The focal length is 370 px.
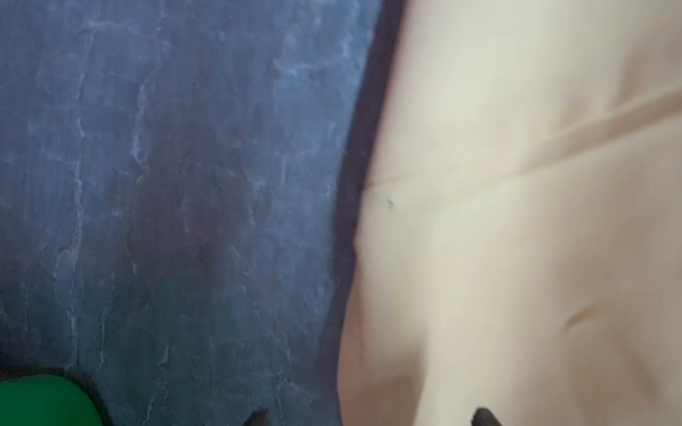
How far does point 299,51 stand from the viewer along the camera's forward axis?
5.99 inches

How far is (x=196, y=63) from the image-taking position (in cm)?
17.1

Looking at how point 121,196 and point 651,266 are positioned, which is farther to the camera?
point 121,196

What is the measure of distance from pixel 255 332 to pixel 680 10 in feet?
0.606

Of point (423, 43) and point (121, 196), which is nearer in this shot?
point (423, 43)

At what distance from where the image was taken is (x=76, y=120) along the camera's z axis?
20.1cm

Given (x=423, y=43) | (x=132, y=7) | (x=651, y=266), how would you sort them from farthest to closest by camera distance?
(x=132, y=7)
(x=423, y=43)
(x=651, y=266)

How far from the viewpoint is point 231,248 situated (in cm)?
17.1

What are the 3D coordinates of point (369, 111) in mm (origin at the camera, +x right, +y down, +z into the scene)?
(12, -36, 142)

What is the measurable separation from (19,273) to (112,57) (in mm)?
131

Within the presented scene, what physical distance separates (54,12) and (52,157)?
69 millimetres

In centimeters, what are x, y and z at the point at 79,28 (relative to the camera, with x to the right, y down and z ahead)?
(-12.9, -8.6, 19.6)

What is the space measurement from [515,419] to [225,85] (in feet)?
0.557

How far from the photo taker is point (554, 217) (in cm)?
11.1

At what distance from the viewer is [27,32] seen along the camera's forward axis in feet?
0.688

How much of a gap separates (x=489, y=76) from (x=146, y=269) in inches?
6.88

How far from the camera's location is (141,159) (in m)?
0.187

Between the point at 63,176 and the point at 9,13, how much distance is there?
88 mm

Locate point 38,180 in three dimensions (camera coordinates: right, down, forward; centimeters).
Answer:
(-16.2, -1.7, 21.4)

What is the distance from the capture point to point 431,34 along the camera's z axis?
0.428 ft

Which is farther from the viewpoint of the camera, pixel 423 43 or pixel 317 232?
pixel 317 232

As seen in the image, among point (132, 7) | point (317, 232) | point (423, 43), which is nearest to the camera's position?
point (423, 43)

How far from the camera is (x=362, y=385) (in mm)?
151
